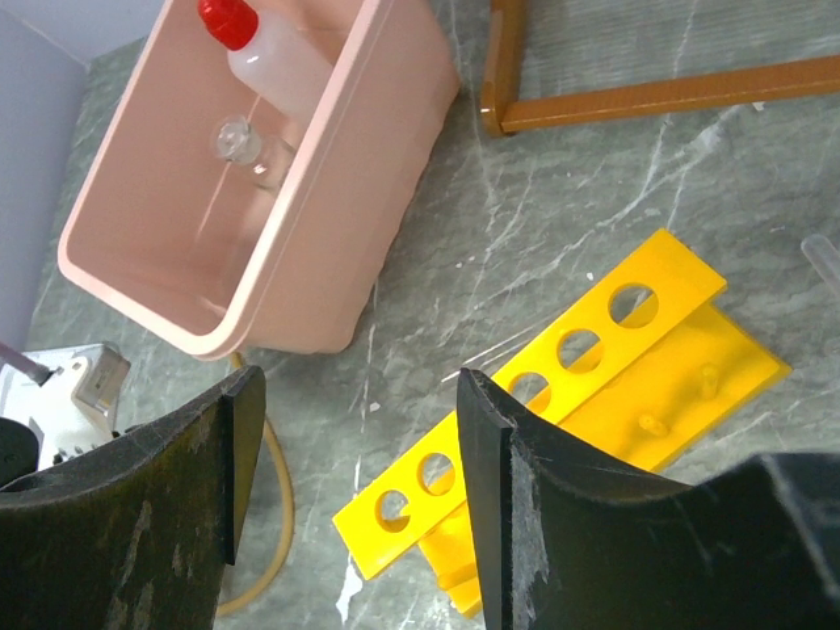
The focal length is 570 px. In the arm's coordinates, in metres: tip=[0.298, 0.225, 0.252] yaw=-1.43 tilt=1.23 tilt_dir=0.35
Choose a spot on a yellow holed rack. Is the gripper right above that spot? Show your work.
Yellow holed rack: at (675, 368)
Where the gripper would land: (575, 446)
Error right in the image ≈ 0.061 m
Error up in the image ≈ 0.040 m
Image right, in the arm's axes = (cos(yaw), sin(yaw)) = (cos(-1.43), sin(-1.43)) = (0.140, -0.990)
Image up, in the arm's axes = (-sin(yaw), cos(yaw)) = (0.990, 0.140)
Move = error right * image right + error up * image up = 0.061 * (0.140, -0.990) + 0.040 * (0.990, 0.140) = (0.048, -0.055) m
Goal = tip + move = (0.298, 0.225) + (0.048, -0.055) = (0.346, 0.170) m
Distance to move = sqrt(0.048^2 + (-0.055)^2) = 0.073 m
Lined up (within 0.02 m)? 0.073 >= 0.02, so no
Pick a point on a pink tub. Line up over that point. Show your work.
Pink tub: at (172, 248)
Where the gripper would land: (575, 446)
Error right in the image ≈ -0.312 m
Error up in the image ≈ 0.176 m
Image right, in the arm's axes = (cos(yaw), sin(yaw)) = (cos(-1.43), sin(-1.43)) = (0.140, -0.990)
Image up, in the arm's axes = (-sin(yaw), cos(yaw)) = (0.990, 0.140)
Move = error right * image right + error up * image up = -0.312 * (0.140, -0.990) + 0.176 * (0.990, 0.140) = (0.131, 0.334) m
Goal = tip + move = (0.298, 0.225) + (0.131, 0.334) = (0.429, 0.559) m
Distance to move = sqrt(0.131^2 + 0.334^2) = 0.359 m
Already lined up (within 0.02 m)? 0.359 >= 0.02, so no
